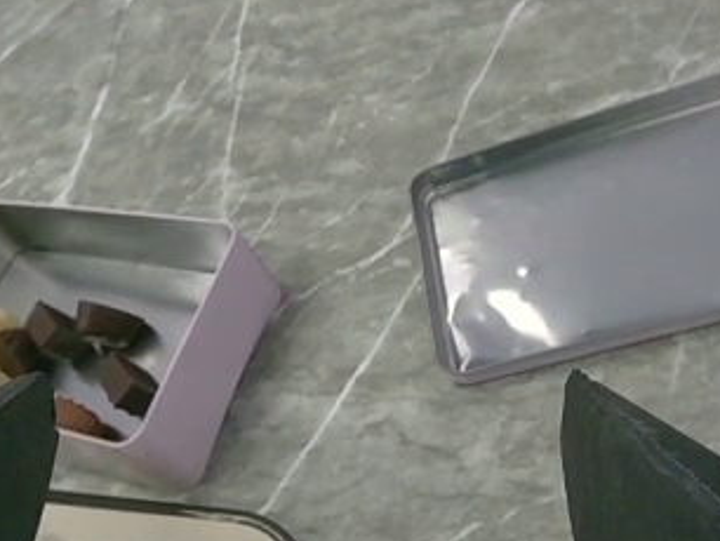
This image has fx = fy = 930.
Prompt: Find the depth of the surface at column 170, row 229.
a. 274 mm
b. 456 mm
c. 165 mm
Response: b

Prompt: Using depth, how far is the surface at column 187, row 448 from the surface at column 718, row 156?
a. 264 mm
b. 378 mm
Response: a

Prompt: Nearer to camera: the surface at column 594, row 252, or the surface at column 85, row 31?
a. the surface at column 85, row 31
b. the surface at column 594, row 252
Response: b

